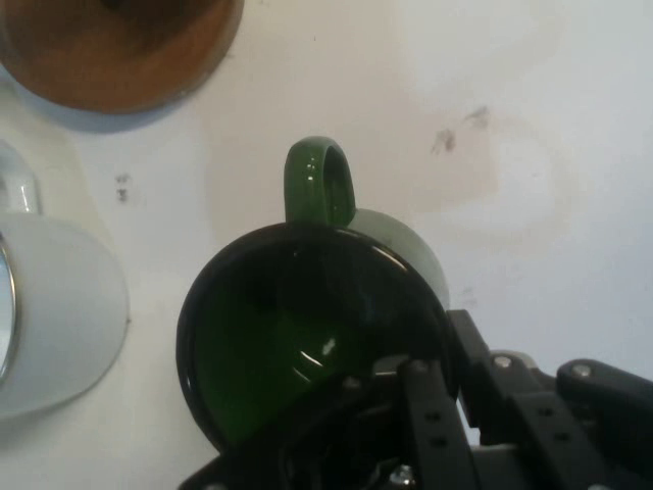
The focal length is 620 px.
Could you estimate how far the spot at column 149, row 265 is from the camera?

Close to 0.333 m.

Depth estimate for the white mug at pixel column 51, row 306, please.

Roughly 0.261 m from the viewpoint.

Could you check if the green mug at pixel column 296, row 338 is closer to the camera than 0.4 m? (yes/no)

yes

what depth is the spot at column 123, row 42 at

About 0.328 m from the camera.

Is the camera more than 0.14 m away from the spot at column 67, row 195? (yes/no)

yes

